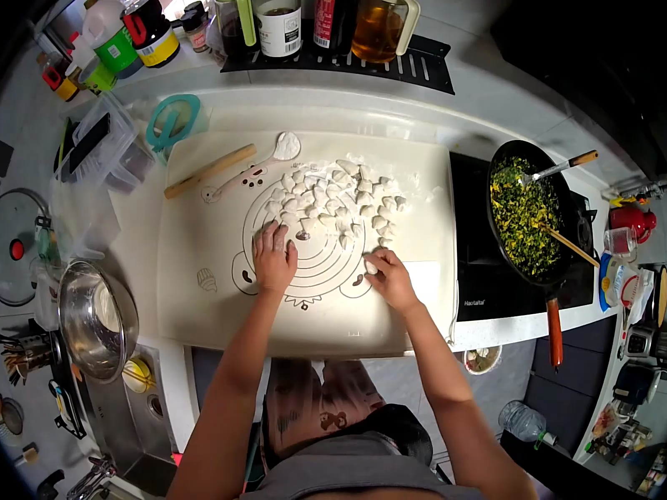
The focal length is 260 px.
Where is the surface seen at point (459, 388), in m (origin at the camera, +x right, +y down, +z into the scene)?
(0.197, 0.219, 0.327)

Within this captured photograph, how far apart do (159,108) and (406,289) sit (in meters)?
0.695

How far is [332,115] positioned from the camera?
0.576 m

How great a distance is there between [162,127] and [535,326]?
1115mm

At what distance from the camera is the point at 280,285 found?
484mm

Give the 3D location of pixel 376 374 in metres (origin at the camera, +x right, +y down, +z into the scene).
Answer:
(0.229, 0.683, 1.273)

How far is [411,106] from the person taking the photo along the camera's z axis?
20.89 inches

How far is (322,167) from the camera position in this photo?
0.553 meters

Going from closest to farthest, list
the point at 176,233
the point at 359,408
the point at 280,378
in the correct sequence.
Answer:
the point at 359,408 < the point at 176,233 < the point at 280,378

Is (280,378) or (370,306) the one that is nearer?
(370,306)

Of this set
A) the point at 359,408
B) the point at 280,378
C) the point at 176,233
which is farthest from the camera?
the point at 280,378

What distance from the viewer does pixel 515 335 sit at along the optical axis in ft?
1.820

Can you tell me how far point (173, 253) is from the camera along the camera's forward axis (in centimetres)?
50.9

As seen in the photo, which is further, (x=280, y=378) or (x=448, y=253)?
(x=280, y=378)

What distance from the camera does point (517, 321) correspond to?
1.827 ft

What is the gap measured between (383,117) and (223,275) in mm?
540

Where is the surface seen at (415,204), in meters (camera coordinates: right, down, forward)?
(0.189, -0.105, 0.571)

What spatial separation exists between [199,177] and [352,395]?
0.617m

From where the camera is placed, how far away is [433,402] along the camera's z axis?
0.357 metres

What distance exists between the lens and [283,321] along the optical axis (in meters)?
0.521

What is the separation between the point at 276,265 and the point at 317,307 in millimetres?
128

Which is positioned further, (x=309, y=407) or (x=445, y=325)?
(x=445, y=325)

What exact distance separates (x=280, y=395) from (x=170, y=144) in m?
0.624
